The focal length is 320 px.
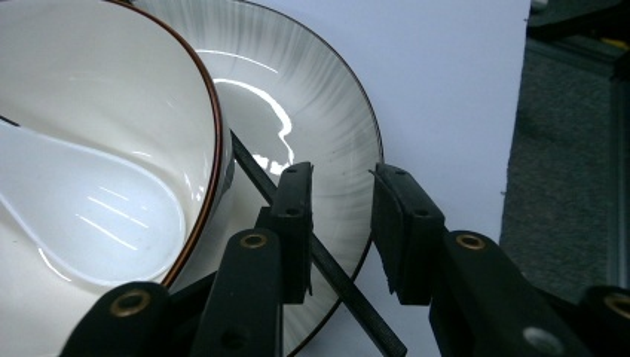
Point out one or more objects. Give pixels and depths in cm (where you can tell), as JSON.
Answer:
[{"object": "bowl", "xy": [112, 95], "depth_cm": 12.6}, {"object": "plate", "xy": [327, 127], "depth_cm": 14.9}, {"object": "spoon", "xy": [95, 201], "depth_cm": 11.4}, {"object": "dark chopstick", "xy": [327, 261]}]

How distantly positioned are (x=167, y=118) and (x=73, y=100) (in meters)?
0.037

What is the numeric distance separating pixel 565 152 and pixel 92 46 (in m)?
1.033

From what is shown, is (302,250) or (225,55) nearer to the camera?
(302,250)

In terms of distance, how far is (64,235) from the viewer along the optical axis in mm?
111

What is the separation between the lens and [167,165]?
0.439 ft

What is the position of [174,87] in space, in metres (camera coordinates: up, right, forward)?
(0.032, -0.049, 0.112)

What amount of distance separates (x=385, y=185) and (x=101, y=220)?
99mm

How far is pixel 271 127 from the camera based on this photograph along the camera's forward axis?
158mm

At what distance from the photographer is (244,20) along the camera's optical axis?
15.9 centimetres

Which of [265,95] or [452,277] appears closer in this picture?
[452,277]

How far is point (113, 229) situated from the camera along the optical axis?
115 mm

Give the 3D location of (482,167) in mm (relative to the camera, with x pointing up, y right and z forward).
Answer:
(5, 84, 162)

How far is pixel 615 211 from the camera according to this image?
788 mm

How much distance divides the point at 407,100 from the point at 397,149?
30mm

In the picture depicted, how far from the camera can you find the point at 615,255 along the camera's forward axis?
2.468 ft

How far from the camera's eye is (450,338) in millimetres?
67

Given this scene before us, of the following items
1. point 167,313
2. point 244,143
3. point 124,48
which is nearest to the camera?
point 167,313
